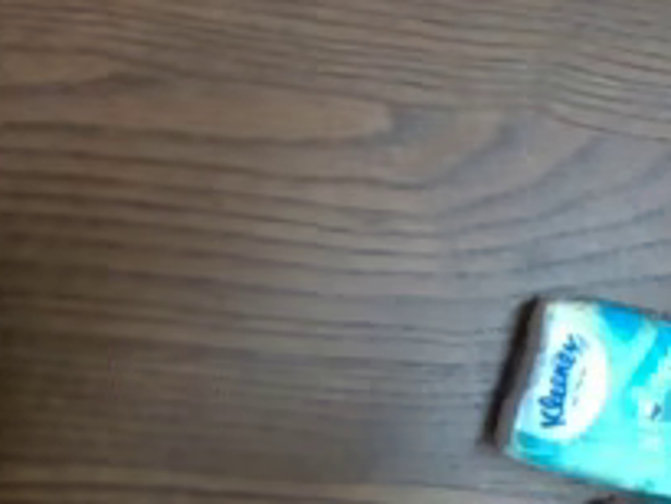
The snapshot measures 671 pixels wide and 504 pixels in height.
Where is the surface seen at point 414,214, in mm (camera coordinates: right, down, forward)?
(26, -12, 347)

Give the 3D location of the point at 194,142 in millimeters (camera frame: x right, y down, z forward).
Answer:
(-41, -33, 348)

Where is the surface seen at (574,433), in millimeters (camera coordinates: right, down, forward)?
(72, 55, 312)

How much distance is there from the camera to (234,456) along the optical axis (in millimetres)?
338

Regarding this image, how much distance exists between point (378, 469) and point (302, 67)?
130 mm

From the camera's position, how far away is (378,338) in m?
0.343

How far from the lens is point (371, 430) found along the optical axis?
340mm

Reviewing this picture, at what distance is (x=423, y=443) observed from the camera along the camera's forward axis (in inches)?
13.38

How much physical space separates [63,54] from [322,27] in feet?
0.257

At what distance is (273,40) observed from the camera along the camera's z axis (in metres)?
0.352

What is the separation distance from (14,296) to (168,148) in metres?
0.064

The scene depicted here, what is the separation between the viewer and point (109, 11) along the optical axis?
35.1 cm

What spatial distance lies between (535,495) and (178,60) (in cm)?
17.8

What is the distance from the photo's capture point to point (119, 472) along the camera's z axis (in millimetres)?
338

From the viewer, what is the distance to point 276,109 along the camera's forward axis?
350mm

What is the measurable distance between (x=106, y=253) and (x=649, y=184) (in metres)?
0.175

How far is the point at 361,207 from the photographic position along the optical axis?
34.7 centimetres

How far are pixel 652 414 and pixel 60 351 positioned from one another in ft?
0.595
